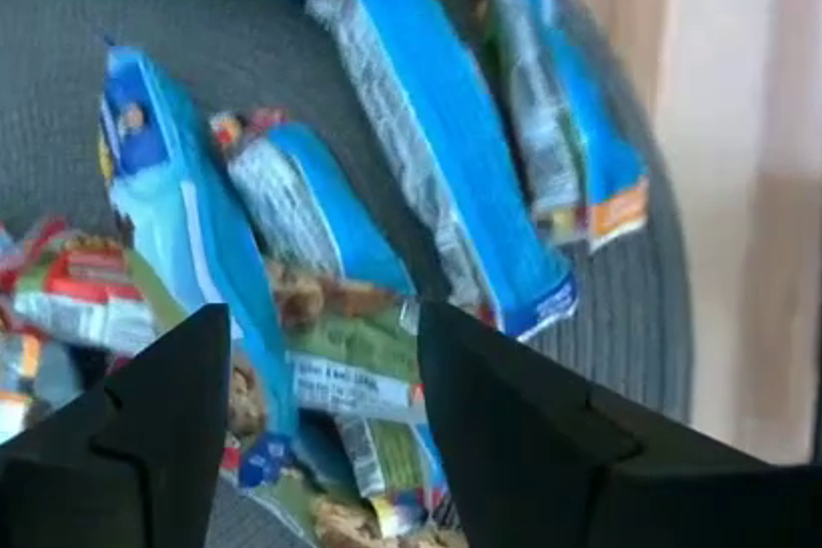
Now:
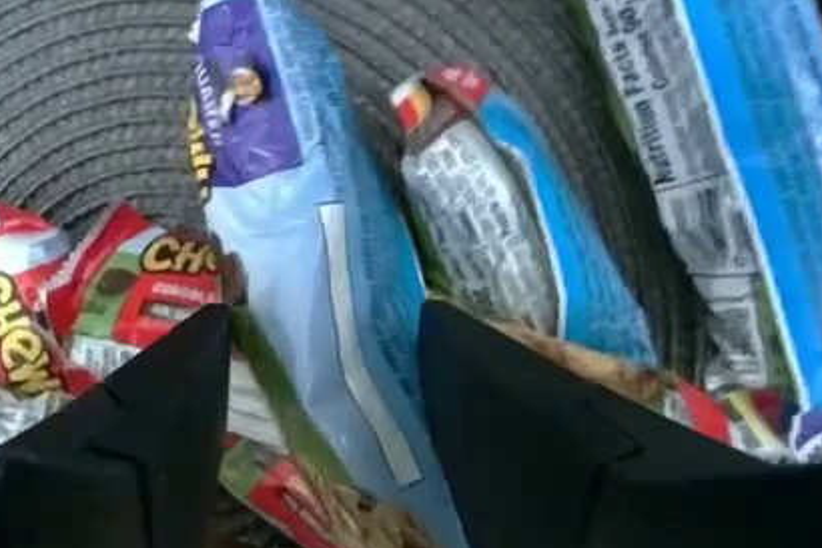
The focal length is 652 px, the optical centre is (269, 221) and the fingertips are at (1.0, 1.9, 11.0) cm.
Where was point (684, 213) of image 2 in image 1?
[418, 193]
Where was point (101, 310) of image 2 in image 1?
[35, 274]
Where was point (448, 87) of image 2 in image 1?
[252, 118]
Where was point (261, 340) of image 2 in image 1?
[144, 266]
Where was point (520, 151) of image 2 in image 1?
[296, 154]
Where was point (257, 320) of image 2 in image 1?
[141, 254]
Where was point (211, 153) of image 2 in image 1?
[113, 162]
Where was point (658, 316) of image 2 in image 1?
[409, 260]
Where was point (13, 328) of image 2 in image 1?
out of view
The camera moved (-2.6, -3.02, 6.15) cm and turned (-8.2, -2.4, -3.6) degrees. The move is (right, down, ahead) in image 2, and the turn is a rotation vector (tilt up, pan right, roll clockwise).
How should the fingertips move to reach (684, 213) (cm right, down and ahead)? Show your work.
In image 1: (418, 193)
Lens distortion: small
Corrected for the turn = (418, 193) rotated by (8.2, 2.4, 3.6) degrees = (454, 108)
Disparity in x = 454 - 684 = -230 px
Pixels from centre = 454 - 269 = 185 px
Depth = (focal length * move right - pixels from centre * move ahead) / disparity = (652 * (-2.6) - 185 * 6.15) / (-230) = (-1695.2 - 1137.75) / (-230) = -2832.95 / (-230) = 12.3 cm
Right of the camera = (x - centre x) * depth / focal length = (684 - 269) * 12.3 / 652 = 7.8 cm
Down from the camera = (y - centre y) * depth / focal length = (213 - 221) * 12.3 / 652 = -0.2 cm
Offset = (right, down, depth) - fingertips = (7.8, -0.2, 12.3) - (1.0, 1.9, 11.0) = (6.8, -2.1, 1.3) cm
Between the fingers? no
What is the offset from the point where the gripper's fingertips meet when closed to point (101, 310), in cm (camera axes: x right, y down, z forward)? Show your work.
In image 1: (35, 274)
Lens distortion: small
Corrected for the turn = (35, 274) rotated by (8.2, 2.4, 3.6) degrees = (65, 167)
Disparity in y = 167 - 310 = -143 px
Pixels from centre = 167 - 221 = -54 px
Depth = (focal length * move down - pixels from centre * move ahead) / disparity = (652 * (-3.02) - (-54) * 6.15) / (-143) = (-1969.04 - (-332.1)) / (-143) = -1636.94 / (-143) = 11.4 cm
Right of the camera = (x - centre x) * depth / focal length = (101 - 269) * 11.4 / 652 = -2.9 cm
Down from the camera = (y - centre y) * depth / focal length = (310 - 221) * 11.4 / 652 = 1.6 cm
Offset = (right, down, depth) - fingertips = (-2.9, 1.6, 11.4) - (1.0, 1.9, 11.0) = (-3.9, -0.3, 0.4) cm
Between the fingers? maybe
